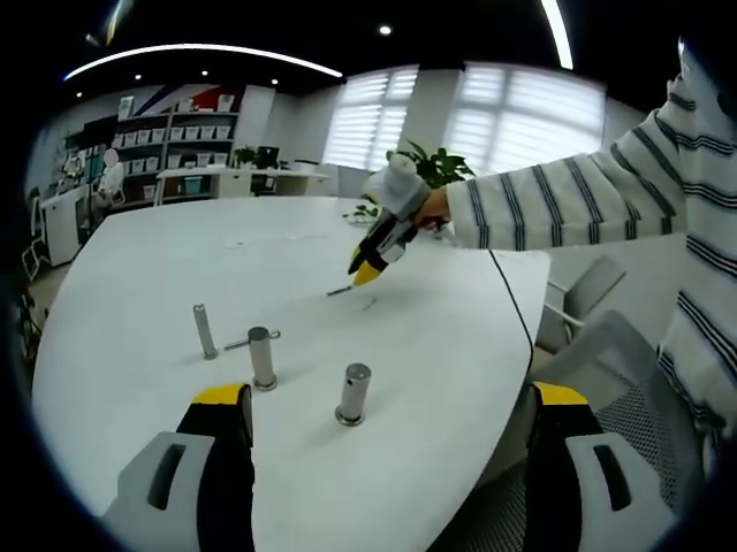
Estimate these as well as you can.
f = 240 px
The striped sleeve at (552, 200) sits 228 millimeters from the camera.
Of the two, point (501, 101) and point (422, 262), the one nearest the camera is point (422, 262).
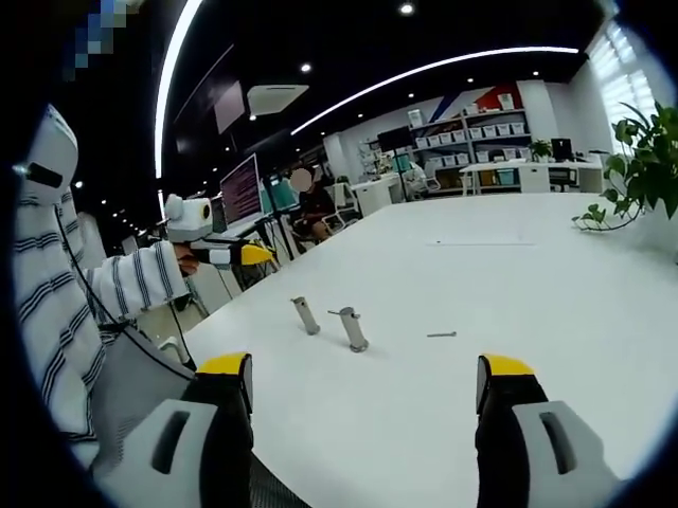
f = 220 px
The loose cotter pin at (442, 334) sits 271 millimeters from the camera.
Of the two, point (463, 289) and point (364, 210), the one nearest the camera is point (463, 289).
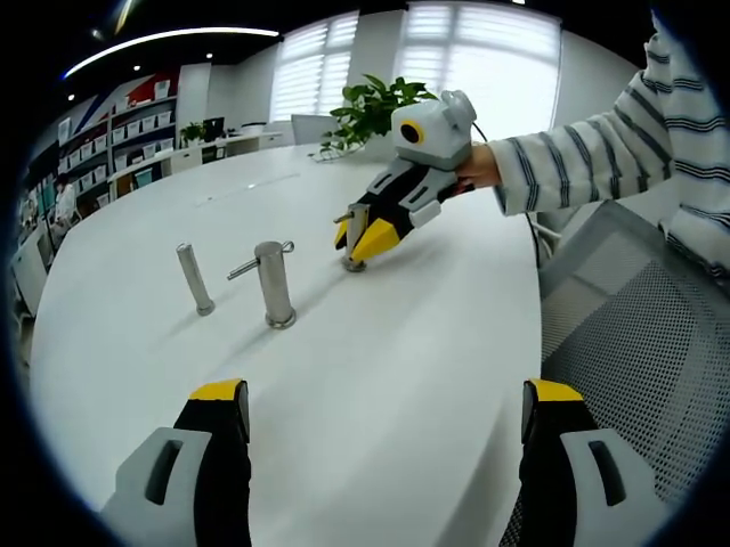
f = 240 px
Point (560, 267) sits 276 millimeters from the camera.
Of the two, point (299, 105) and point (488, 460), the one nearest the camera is point (488, 460).
